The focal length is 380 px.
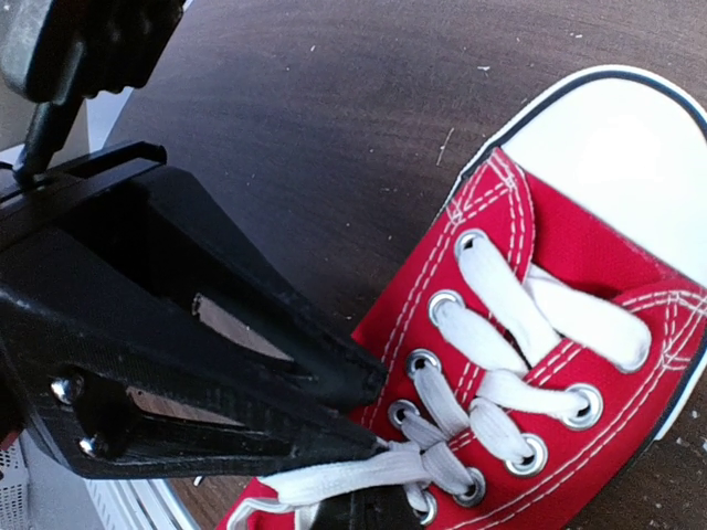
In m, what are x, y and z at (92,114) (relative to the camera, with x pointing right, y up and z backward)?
(-0.377, 0.210, -0.407)

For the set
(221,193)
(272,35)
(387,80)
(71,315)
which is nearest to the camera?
(71,315)

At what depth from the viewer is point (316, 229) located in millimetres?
171

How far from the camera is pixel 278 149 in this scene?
7.87 inches

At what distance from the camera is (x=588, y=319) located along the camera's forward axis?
0.220 ft

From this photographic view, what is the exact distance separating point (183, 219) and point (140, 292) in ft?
0.09

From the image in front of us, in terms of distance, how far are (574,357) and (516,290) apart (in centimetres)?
2.0

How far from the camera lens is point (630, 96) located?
7.0cm

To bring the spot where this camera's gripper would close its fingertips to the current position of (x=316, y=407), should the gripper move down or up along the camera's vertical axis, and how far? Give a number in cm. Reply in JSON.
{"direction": "up", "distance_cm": 2.7}

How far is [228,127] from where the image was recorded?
9.26 inches

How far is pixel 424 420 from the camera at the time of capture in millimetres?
87

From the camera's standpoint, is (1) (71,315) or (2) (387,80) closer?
(1) (71,315)

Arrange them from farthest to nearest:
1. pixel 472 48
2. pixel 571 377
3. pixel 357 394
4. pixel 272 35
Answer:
pixel 272 35, pixel 472 48, pixel 357 394, pixel 571 377

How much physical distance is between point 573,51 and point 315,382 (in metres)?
0.16

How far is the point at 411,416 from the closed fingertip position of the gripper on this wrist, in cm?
2.0

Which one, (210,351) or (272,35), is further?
(272,35)

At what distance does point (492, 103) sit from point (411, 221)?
61 millimetres

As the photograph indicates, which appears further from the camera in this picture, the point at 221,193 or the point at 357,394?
the point at 221,193

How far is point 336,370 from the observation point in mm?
88

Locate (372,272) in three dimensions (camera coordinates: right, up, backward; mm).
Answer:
(5, -4, -151)

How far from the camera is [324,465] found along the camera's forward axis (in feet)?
0.24

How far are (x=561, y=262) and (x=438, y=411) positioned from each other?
0.05m

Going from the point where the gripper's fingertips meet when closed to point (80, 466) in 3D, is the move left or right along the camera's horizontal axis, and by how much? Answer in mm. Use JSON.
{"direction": "left", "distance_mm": 70}

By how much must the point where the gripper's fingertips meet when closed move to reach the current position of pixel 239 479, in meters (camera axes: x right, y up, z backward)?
(-0.063, -0.056, -0.070)

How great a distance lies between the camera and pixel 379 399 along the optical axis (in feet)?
0.31

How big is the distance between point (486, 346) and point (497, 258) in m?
0.02

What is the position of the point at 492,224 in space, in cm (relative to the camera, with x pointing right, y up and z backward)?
(3.2, 0.9, -8.6)
